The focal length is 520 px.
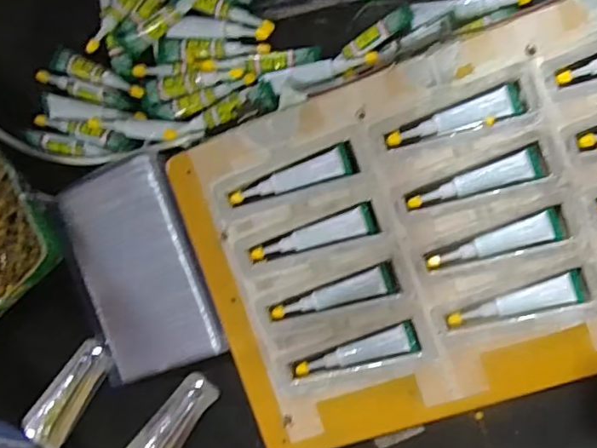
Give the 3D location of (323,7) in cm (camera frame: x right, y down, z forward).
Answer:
(1.9, -15.7, 38.3)

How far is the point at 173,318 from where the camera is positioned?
39.9cm

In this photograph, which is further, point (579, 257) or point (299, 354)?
point (299, 354)

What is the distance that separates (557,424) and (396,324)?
5.82 inches

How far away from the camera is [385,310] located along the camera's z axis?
346 millimetres

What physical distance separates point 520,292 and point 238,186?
0.662 feet

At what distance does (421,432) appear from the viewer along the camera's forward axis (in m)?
0.38

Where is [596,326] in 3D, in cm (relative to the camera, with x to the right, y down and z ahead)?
(18.8, 6.5, 31.0)

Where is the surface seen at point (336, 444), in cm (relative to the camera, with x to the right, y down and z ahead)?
(2.7, 15.3, 35.7)

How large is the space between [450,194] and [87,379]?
318 mm

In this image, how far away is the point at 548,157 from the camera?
31.4 centimetres

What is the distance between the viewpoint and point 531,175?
0.32 m

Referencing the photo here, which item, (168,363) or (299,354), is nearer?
(299,354)

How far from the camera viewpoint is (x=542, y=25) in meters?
0.31

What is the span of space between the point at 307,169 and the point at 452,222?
4.05 inches

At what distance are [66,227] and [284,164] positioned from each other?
18.2cm

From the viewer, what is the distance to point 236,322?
0.37 meters

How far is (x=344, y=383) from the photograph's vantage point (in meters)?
0.35

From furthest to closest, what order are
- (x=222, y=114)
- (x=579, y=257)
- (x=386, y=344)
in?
(x=222, y=114) → (x=386, y=344) → (x=579, y=257)

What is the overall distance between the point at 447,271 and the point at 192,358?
203 millimetres

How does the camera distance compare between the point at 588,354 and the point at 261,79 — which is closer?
the point at 588,354

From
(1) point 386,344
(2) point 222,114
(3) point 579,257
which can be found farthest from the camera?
(2) point 222,114

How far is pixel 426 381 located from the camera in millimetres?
338
